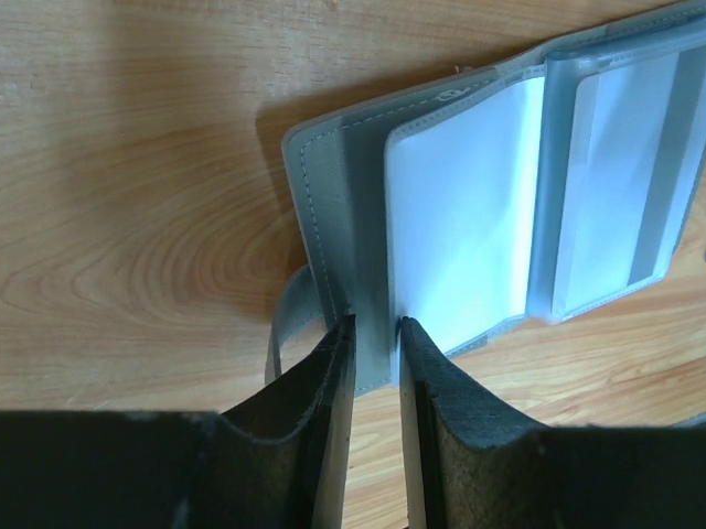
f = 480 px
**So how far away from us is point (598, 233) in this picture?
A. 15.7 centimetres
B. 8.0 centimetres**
A

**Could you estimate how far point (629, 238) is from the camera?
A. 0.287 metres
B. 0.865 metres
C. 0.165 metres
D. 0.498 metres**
C

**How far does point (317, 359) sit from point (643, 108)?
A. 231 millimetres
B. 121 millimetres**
B

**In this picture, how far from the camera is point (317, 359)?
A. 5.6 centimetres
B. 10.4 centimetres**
B

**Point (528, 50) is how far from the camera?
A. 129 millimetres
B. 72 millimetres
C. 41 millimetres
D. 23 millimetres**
A

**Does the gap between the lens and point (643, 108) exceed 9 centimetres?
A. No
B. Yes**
B

